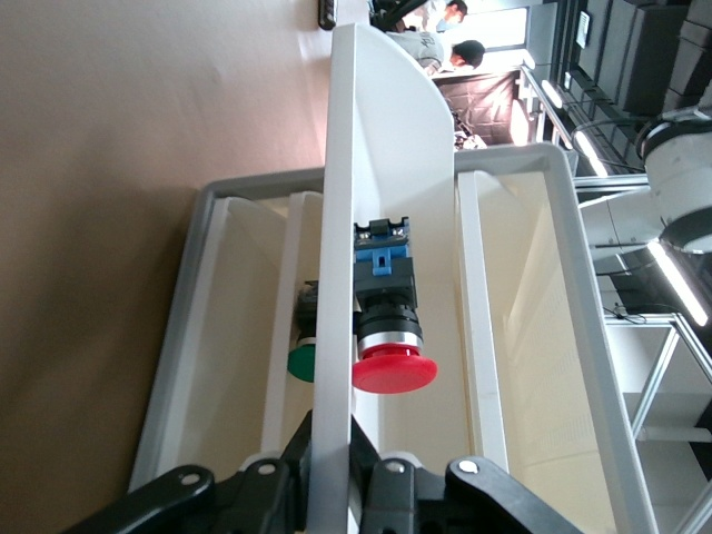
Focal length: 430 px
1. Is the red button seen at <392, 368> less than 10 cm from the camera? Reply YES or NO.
NO
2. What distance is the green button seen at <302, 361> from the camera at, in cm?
29.9
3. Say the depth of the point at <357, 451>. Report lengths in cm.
12.9
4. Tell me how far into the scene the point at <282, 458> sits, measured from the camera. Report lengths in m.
0.123
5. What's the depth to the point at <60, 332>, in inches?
9.0
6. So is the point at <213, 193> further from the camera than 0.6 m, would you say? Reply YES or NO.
NO
